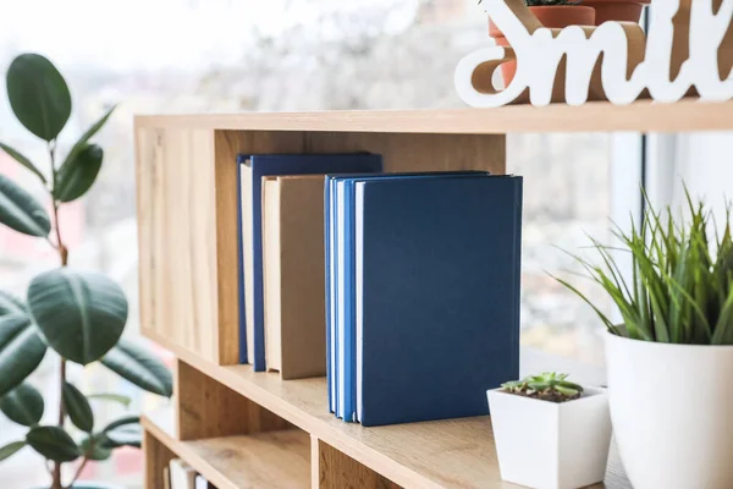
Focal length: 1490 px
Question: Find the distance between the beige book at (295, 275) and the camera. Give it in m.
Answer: 1.49 m

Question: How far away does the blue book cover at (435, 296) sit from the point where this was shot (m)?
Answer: 1.34 m

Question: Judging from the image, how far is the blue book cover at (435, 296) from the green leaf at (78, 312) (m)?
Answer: 0.52 m

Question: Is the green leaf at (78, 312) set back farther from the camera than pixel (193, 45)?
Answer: No

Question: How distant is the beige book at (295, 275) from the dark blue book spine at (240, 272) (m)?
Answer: 0.11 m

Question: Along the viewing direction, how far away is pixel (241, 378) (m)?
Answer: 1.54 m

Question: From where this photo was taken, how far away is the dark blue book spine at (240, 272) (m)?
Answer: 1.58 m

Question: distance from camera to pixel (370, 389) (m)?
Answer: 1.35 m

